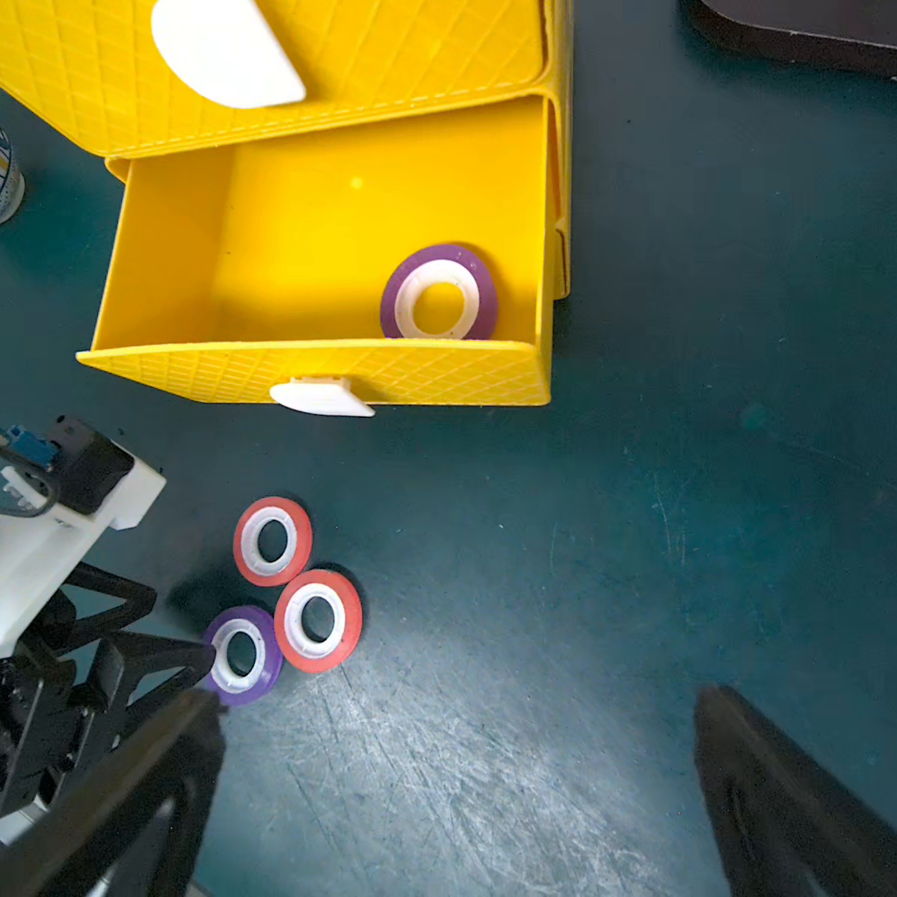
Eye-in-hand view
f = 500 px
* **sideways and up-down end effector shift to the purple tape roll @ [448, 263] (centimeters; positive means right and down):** (+0.1, -4.4)
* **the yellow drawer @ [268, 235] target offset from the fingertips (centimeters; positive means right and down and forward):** (-11.4, -5.4, +27.8)
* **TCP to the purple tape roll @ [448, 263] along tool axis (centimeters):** 23.2
